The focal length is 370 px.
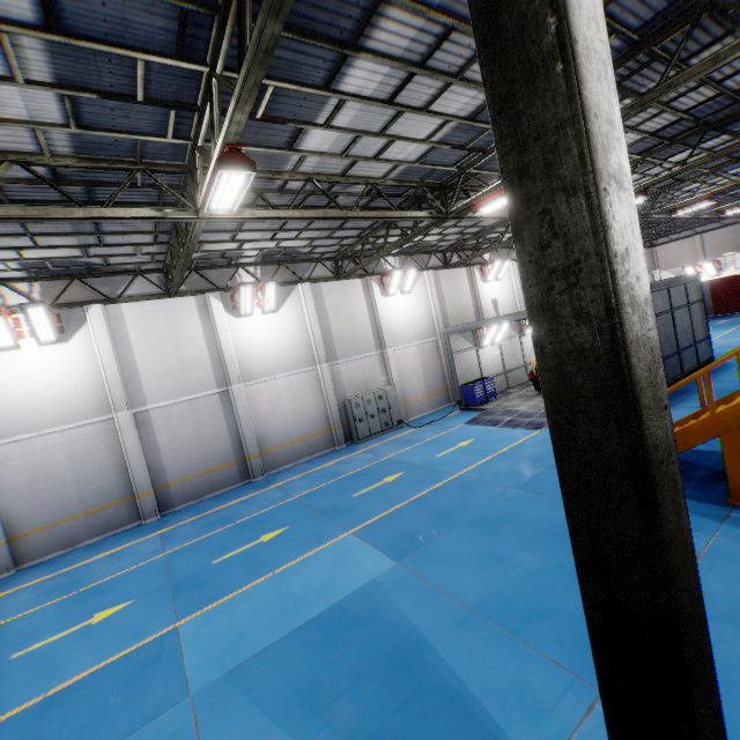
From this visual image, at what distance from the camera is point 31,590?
10.1 m

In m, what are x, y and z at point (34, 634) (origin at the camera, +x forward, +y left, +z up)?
(8.05, 7.31, -5.75)

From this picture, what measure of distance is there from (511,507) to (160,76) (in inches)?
421

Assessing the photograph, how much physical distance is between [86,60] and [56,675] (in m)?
9.98

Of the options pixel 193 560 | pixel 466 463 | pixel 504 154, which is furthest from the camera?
pixel 466 463

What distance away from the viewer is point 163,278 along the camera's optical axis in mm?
14375

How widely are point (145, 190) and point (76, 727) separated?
32.8 ft

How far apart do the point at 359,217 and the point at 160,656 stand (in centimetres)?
1050

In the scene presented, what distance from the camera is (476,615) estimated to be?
19.2 feet

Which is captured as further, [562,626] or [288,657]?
[288,657]

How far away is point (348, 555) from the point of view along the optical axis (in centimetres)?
838

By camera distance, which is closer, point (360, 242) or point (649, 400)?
point (649, 400)

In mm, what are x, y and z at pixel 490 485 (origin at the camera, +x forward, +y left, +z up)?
(10320, -3370, -3209)

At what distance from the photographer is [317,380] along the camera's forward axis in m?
17.5

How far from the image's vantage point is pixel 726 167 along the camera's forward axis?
17281 mm

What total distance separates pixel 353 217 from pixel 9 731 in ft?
38.6

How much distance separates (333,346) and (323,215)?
29.3ft

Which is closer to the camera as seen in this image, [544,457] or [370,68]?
[370,68]

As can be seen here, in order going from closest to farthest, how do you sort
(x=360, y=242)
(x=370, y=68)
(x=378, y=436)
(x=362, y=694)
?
1. (x=362, y=694)
2. (x=370, y=68)
3. (x=360, y=242)
4. (x=378, y=436)

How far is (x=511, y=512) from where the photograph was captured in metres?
8.65

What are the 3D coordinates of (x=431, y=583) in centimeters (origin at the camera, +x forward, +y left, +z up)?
(684, -114, -394)

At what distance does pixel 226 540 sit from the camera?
415 inches

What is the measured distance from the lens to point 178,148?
738cm
